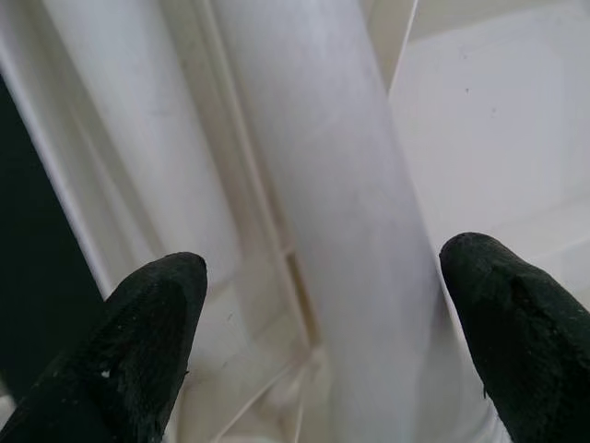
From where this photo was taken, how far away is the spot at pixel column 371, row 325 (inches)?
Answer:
3.4 in from the camera.
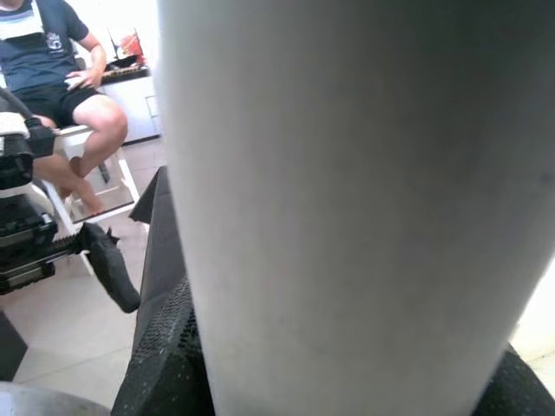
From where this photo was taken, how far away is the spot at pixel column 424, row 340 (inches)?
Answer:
2.2 in from the camera.
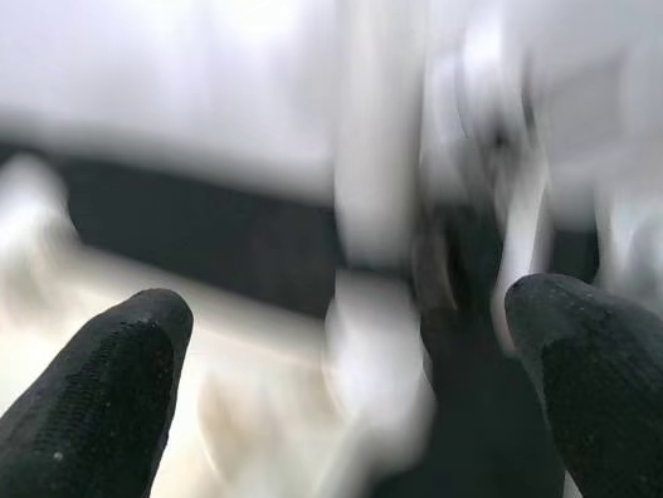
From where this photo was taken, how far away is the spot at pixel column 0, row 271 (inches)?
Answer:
13.2 in from the camera.
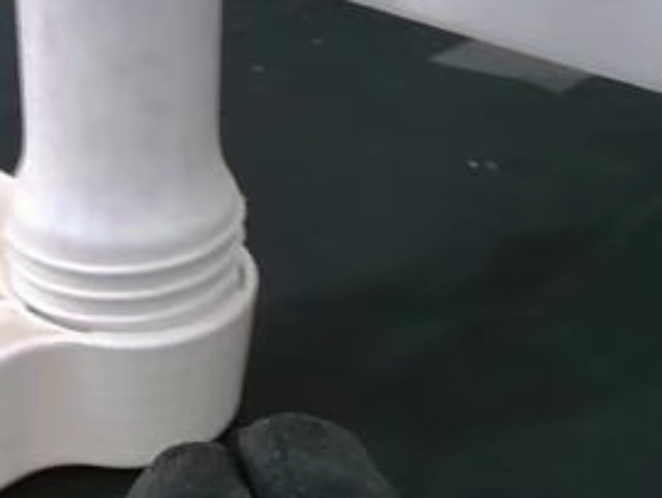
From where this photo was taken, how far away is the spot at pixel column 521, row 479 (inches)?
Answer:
9.6 in from the camera.
